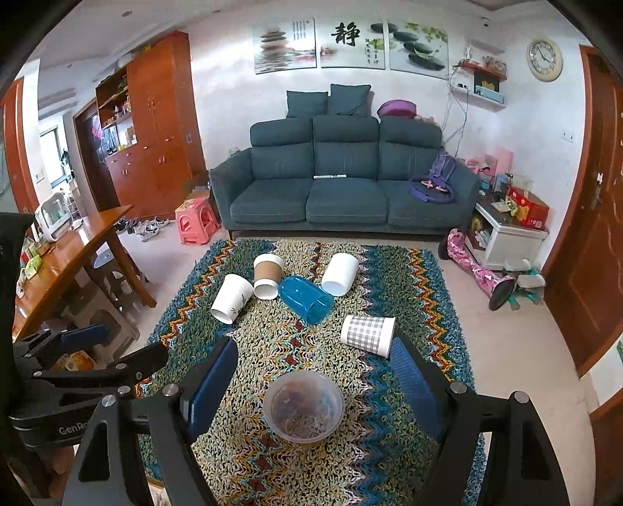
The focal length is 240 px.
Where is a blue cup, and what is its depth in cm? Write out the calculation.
Position in the image: (301, 296)
Opposite edges: (280, 283), (326, 314)
Span in pixels = sqrt((326 - 280)^2 + (314 - 283)^2) = 55 px
True span ≈ 11.0 cm
Depth = focal length * true span / span in pixels = 240 * 11.0 / 55 = 48.0 cm
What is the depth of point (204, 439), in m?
0.28
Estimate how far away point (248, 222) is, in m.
1.71
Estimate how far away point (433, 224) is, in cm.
149.8
